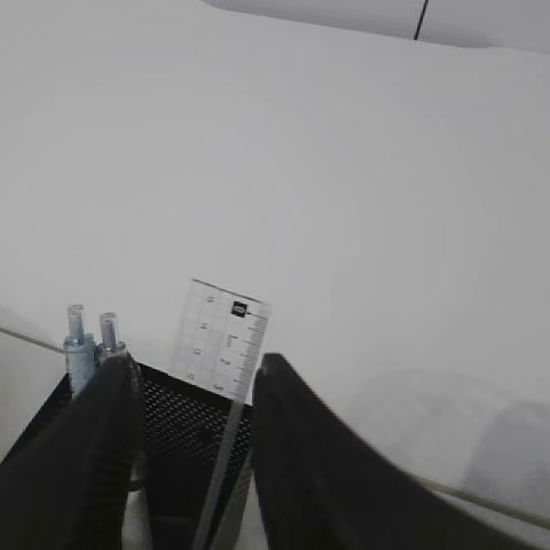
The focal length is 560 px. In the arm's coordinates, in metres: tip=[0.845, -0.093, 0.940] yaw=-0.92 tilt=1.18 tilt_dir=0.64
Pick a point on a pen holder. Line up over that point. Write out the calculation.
Pen holder: at (172, 440)
Spot straight below the gripper: (184, 542)
Offset right in the image: about -0.004 m
Offset up in the image: about 0.027 m
Image right, in the arm's axes = (cos(yaw), sin(yaw)) = (cos(-0.92), sin(-0.92)) = (0.606, -0.796)
Image up, in the arm's axes = (-sin(yaw), cos(yaw)) = (0.796, 0.606)
Move = offset right * image right + offset up * image up = -0.004 * (0.606, -0.796) + 0.027 * (0.796, 0.606) = (0.019, 0.020) m
Target = tip + move = (0.845, -0.093) + (0.019, 0.020) = (0.864, -0.073) m
Length of the move = sqrt(0.019^2 + 0.020^2) = 0.028 m
Lined up to begin with (within 0.02 m)? 0.028 >= 0.02, so no
